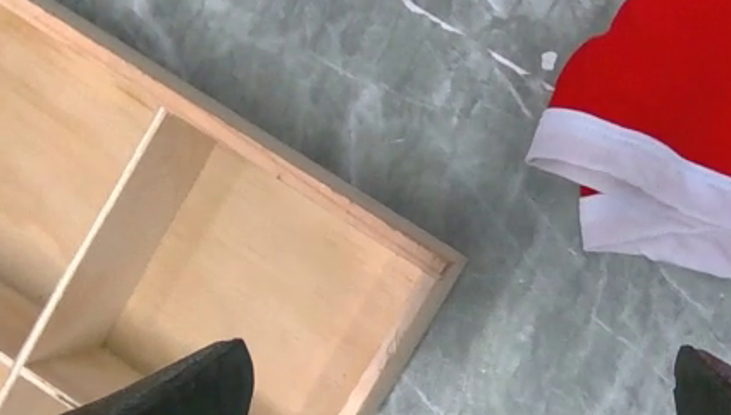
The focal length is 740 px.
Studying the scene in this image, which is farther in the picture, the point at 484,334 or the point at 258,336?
the point at 258,336

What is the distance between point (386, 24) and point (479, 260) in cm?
9.9

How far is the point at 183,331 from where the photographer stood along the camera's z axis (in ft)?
1.039

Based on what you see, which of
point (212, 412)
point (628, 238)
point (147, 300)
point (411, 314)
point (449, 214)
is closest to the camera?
point (212, 412)

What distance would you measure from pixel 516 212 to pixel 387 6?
0.095 m

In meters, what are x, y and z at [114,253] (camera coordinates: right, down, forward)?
(-0.091, 0.018, 0.293)

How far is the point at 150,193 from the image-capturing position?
0.291 metres

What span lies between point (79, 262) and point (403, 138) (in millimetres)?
125

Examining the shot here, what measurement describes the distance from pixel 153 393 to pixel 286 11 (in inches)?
8.82

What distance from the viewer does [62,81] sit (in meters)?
0.333

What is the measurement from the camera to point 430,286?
0.244 m

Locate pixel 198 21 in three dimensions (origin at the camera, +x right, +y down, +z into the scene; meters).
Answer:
(-0.065, -0.074, 0.322)

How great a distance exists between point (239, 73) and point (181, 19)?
3.3cm

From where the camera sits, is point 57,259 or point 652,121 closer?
point 652,121

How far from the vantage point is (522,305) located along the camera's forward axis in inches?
11.14

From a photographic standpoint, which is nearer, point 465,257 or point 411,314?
point 411,314

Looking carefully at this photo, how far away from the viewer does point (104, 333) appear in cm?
32.0

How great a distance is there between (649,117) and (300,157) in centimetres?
13.2

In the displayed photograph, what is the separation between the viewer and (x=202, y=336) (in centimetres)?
31.4

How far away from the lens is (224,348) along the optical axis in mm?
143

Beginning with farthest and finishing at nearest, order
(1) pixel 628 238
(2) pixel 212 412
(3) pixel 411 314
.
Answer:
(1) pixel 628 238
(3) pixel 411 314
(2) pixel 212 412

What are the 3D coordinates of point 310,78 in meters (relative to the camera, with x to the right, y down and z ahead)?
(-0.020, -0.051, 0.309)

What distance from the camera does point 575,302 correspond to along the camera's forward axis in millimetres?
277
